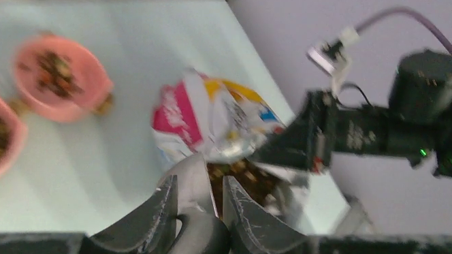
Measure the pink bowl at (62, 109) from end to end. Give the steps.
Physical size ≈ 13.4 cm
Endpoints: (33, 39), (84, 115)
Size in pixels = √((84 − 33)² + (115 − 39)²) = 92 px
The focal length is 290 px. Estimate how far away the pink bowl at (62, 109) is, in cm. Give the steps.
Distance from the camera = focal length × physical size / size in pixels = 290 × 13.4 / 92 = 42.2 cm
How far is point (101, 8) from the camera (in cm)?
59.1
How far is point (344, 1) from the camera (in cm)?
71.4
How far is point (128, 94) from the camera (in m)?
0.550
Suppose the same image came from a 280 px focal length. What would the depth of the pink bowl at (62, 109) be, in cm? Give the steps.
Distance from the camera = focal length × physical size / size in pixels = 280 × 13.4 / 92 = 40.8 cm
